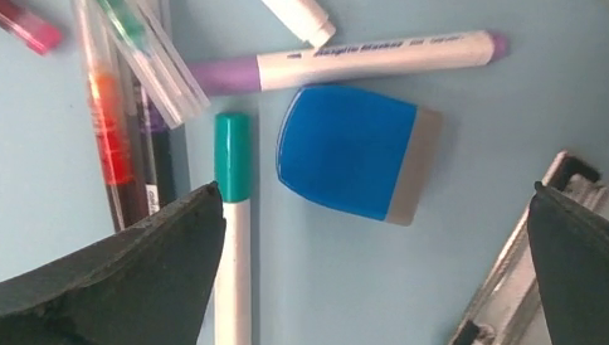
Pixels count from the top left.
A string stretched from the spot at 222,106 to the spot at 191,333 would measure 8.9 centimetres.
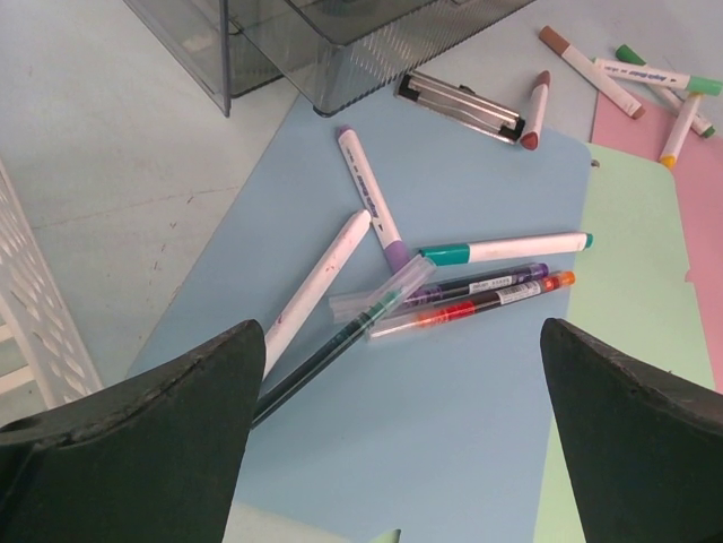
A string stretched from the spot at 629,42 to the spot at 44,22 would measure 50.9 centimetres.
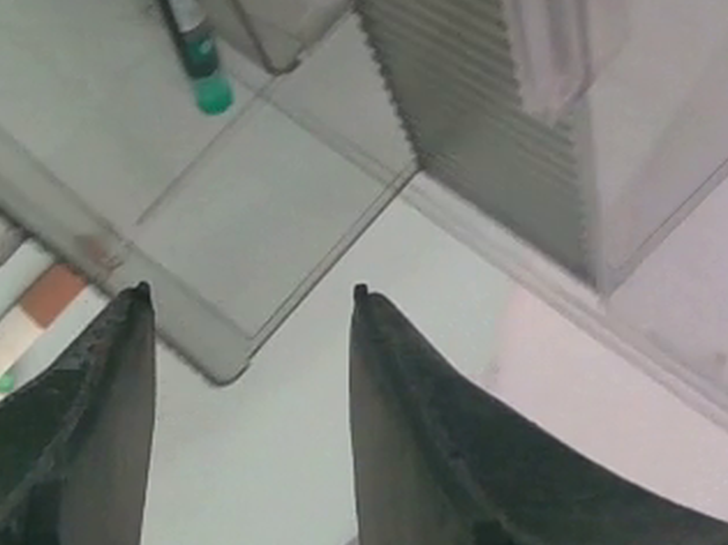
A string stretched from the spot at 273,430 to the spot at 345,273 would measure 9.6 centimetres.
